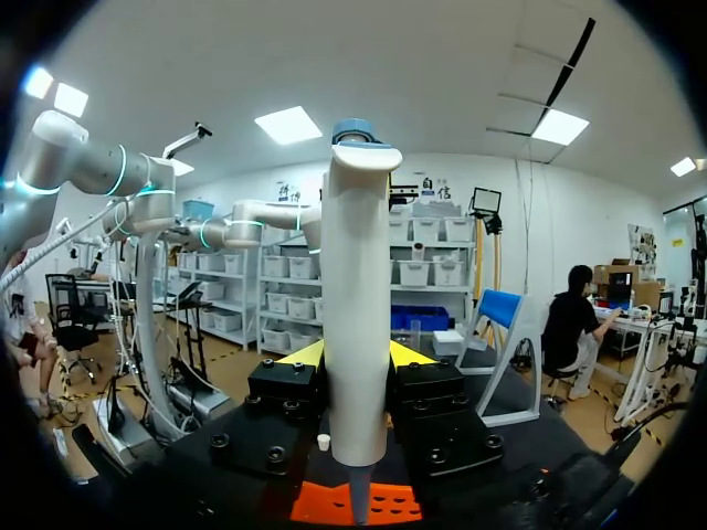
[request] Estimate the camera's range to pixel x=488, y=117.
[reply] approximately 178.0 centimeters
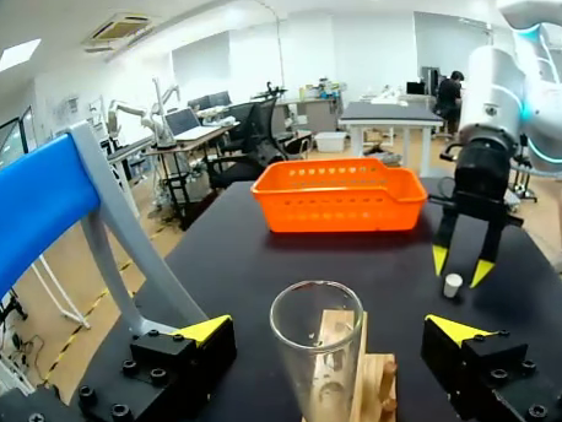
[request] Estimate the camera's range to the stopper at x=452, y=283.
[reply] approximately 25.6 centimeters
